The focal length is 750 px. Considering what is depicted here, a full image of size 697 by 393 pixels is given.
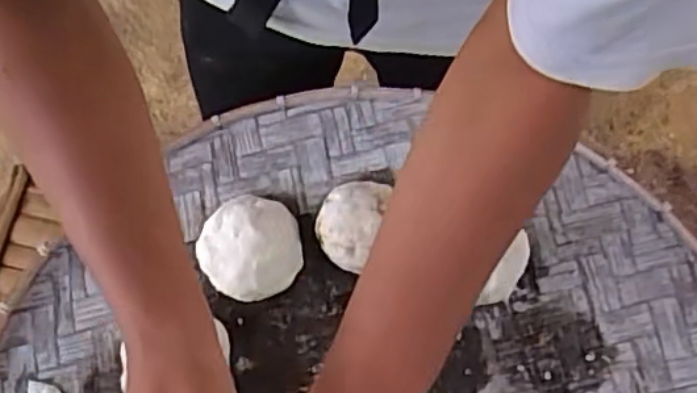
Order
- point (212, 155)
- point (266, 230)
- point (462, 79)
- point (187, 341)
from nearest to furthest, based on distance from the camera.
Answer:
1. point (187, 341)
2. point (462, 79)
3. point (266, 230)
4. point (212, 155)

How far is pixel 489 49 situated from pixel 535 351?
0.34 m

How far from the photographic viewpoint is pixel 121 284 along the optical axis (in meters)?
0.38

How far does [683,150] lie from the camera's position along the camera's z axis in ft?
4.32

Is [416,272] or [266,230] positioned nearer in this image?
[416,272]

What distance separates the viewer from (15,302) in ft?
2.25

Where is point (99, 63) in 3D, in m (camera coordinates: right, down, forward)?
(-0.138, -0.074, 0.422)

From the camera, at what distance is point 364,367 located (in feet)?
1.26

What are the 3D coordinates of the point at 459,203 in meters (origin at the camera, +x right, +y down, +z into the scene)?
(0.057, 0.003, 0.386)

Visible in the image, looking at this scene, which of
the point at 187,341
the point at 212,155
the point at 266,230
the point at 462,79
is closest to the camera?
the point at 187,341

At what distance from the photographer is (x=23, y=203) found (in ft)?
3.06

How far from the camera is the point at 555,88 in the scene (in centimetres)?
39.8

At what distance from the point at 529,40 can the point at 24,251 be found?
74.3 centimetres

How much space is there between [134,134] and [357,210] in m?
0.26

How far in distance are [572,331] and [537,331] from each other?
3.1cm

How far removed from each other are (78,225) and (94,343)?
31.7cm

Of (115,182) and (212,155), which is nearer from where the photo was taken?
(115,182)

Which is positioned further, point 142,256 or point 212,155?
point 212,155

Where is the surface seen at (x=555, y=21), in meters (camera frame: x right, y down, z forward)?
(0.097, -0.082, 0.351)

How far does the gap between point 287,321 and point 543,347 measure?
227mm

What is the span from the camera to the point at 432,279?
15.17 inches

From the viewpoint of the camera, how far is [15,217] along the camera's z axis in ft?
3.07

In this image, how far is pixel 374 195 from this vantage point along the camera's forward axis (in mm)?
652
